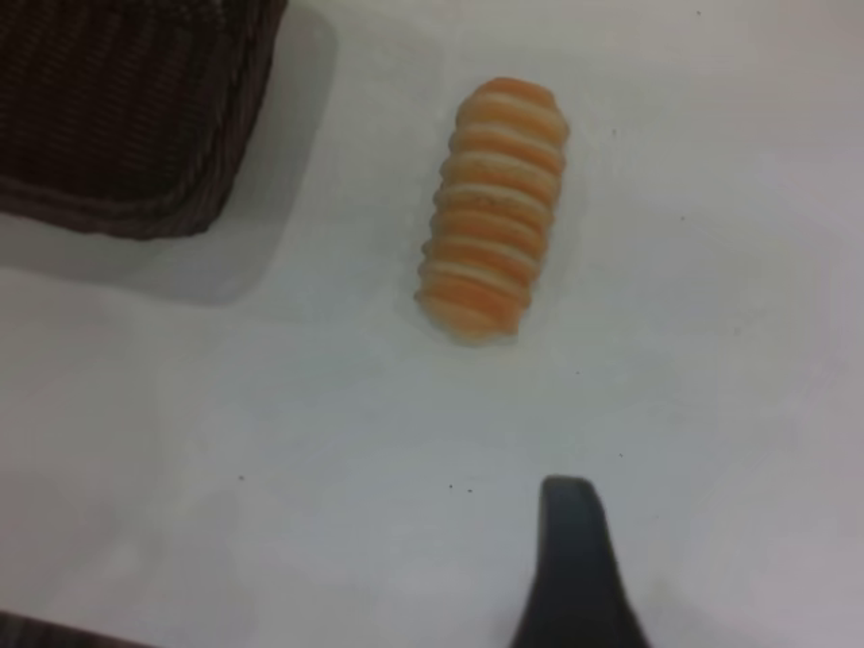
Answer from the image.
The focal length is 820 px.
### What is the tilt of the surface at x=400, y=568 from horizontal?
0 deg.

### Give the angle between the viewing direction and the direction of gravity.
19 deg.

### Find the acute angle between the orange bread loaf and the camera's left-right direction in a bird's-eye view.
76 deg.

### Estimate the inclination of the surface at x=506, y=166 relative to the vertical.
83 deg.

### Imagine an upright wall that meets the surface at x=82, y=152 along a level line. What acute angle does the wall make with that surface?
89 deg.

